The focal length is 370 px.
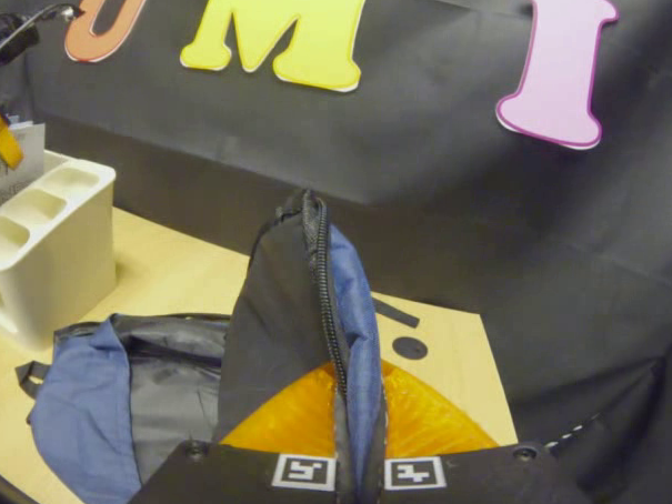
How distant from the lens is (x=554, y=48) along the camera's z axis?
0.37 meters

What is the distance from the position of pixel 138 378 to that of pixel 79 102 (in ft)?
2.44

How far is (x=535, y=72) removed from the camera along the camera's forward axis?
399mm

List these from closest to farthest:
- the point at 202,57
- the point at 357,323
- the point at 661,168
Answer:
the point at 357,323, the point at 661,168, the point at 202,57

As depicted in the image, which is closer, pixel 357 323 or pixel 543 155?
pixel 357 323

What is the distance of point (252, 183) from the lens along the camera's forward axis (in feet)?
1.96

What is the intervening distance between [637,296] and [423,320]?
1.267 ft

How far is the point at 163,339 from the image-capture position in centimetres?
37.6

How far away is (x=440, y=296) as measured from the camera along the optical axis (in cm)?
62.3

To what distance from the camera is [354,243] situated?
1.975 ft

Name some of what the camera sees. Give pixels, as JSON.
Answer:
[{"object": "bookshelf", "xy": [41, 265]}]

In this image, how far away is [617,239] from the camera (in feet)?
1.50

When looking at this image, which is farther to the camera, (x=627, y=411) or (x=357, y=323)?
(x=627, y=411)

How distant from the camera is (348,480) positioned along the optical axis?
0.07 m

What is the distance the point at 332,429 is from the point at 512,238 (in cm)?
51.9

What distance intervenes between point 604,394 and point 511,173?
1.777ft

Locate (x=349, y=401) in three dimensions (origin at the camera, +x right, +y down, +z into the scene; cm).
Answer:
(0.4, 5.4, 10.8)

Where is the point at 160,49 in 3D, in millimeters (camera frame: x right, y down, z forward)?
(-357, -446, 560)
